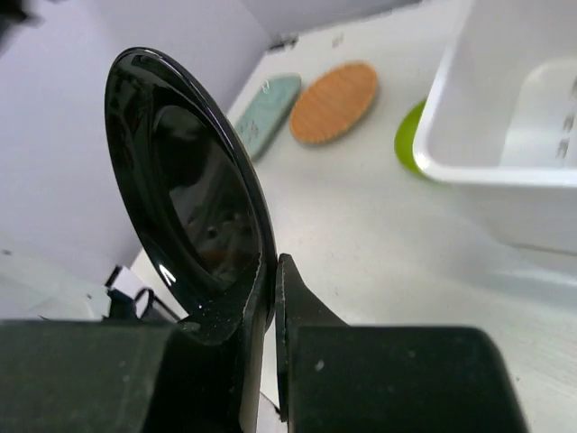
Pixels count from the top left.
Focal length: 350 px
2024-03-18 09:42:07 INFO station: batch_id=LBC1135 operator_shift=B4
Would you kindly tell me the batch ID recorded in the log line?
The batch ID recorded in the log line is LBC1135.

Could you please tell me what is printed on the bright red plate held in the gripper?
The plate-like item in the gripper is actually black rather than red, and no print can be seen on it.

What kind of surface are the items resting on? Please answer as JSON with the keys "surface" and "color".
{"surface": "flat tabletop or counter", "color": "white"}

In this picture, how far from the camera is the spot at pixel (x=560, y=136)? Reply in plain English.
That's 36 centimeters.

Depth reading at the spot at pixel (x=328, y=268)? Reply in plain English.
Close to 49 centimeters.

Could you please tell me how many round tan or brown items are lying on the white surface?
There is one round tan-brown item on the white surface.

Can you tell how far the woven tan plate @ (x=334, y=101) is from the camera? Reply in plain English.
About 64 centimeters.

